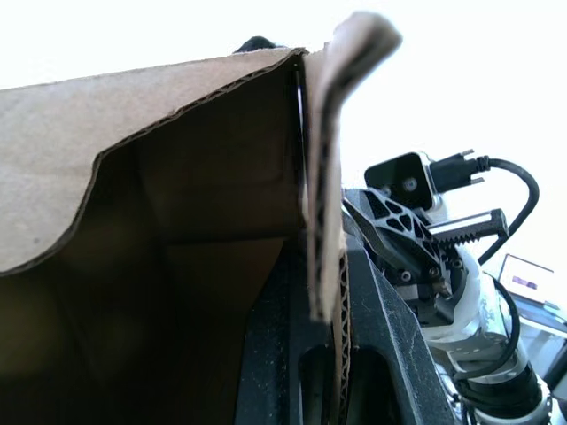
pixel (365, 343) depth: 6.0 cm
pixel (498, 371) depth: 27.4 cm
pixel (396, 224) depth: 16.4 cm
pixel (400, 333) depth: 6.4 cm
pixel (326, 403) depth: 6.4 cm
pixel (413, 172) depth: 22.8 cm
